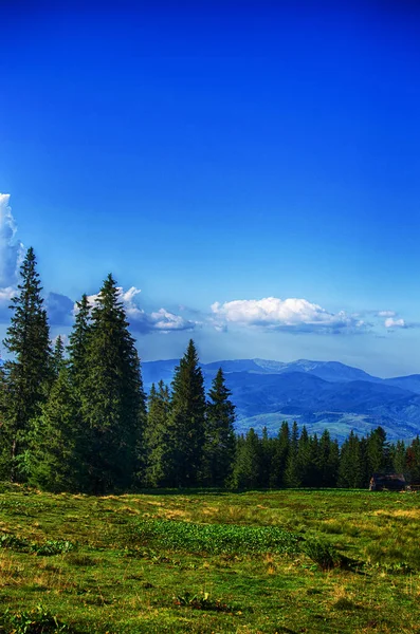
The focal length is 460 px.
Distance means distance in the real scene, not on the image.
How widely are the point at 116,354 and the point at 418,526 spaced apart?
30144mm

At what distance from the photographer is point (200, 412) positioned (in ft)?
221

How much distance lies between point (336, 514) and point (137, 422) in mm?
23113

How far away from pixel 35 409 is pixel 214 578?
3875 cm

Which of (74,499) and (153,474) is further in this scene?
(153,474)

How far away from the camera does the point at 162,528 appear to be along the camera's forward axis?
80.5ft

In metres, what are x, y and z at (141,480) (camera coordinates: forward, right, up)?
(70.56, -10.51, -24.98)

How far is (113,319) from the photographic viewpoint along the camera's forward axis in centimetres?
4738

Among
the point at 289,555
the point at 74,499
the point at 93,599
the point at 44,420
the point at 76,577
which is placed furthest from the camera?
the point at 44,420

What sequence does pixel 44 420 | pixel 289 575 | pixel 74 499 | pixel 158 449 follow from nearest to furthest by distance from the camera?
pixel 289 575, pixel 74 499, pixel 44 420, pixel 158 449

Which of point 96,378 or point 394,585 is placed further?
point 96,378

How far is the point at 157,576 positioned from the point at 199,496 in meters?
31.4

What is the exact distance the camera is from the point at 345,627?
1120cm

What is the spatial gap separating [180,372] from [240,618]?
59.7 metres

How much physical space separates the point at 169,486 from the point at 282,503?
98.1 ft

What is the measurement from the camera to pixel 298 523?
28750mm

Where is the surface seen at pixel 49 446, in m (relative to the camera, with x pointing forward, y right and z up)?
(40.19, -14.00, -11.28)

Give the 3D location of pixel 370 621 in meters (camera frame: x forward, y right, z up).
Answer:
(11.68, 4.07, -7.72)

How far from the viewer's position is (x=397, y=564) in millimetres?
19344

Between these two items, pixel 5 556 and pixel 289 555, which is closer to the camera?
pixel 5 556

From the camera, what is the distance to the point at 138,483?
6338 cm

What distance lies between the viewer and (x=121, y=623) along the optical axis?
983cm

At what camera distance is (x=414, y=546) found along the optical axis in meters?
21.7
